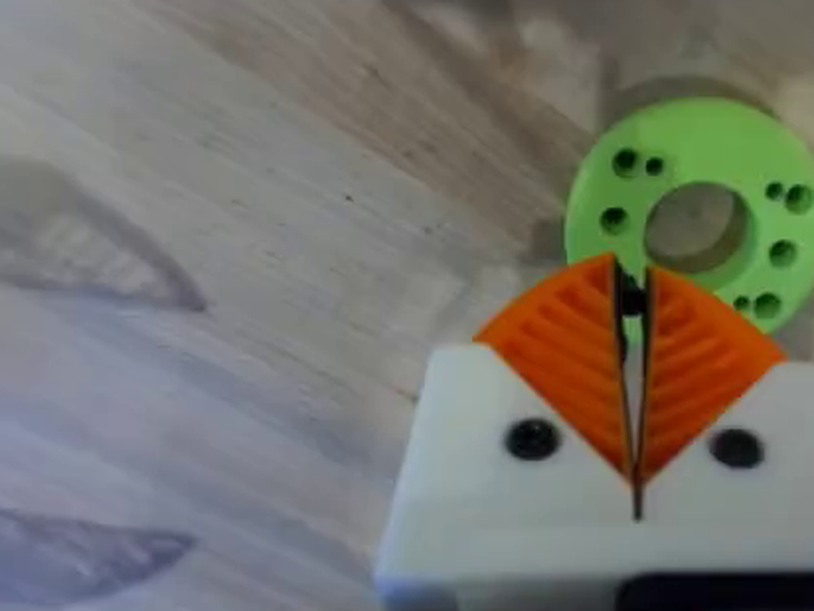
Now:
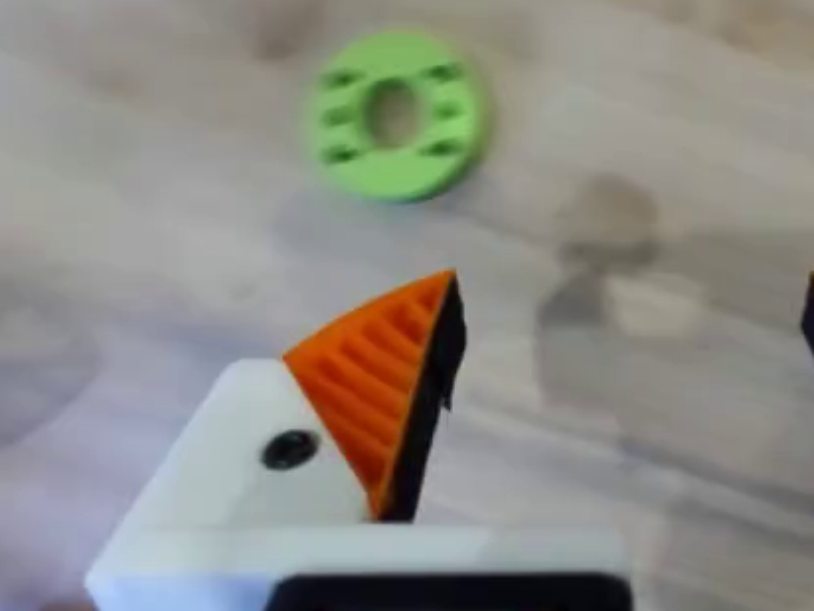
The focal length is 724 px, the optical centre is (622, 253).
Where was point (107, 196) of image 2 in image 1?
[209, 215]
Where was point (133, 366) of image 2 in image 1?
[215, 456]
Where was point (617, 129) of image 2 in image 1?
out of view
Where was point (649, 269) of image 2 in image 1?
out of view
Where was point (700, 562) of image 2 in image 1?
out of view
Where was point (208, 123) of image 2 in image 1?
[392, 147]
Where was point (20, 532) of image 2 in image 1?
out of view
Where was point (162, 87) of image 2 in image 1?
[328, 69]
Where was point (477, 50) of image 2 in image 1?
out of view
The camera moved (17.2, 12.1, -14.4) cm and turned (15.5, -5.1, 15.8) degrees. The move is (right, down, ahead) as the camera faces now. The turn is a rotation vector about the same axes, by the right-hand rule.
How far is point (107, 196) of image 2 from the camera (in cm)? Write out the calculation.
In image 1: (209, 215)
Lens distortion: small
With the camera's turn undone = (209, 215) rotated by (-15.5, 5.1, -15.8) degrees = (307, 515)
Shift in y = 515 − 196 = 319 px
Pixels from centre = 515 − 253 = 262 px
Depth = (focal length × move down − pixels from centre × move ahead) / shift = (724 × 12.1 − 262 × (-14.4)) / 319 = (8760.4 − (-3772.8)) / 319 = 12533.2 / 319 = 39.3 cm
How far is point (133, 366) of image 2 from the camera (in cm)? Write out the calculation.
In image 1: (215, 456)
Lens distortion: small
With the camera's turn undone = (215, 456) rotated by (-15.5, 5.1, -15.8) degrees = (349, 785)
Shift in y = 785 − 366 = 419 px
Pixels from centre = 785 − 253 = 532 px
Depth = (focal length × move down − pixels from centre × move ahead) / shift = (724 × 12.1 − 532 × (-14.4)) / 419 = (8760.4 − (-7660.8)) / 419 = 16421.2 / 419 = 39.2 cm
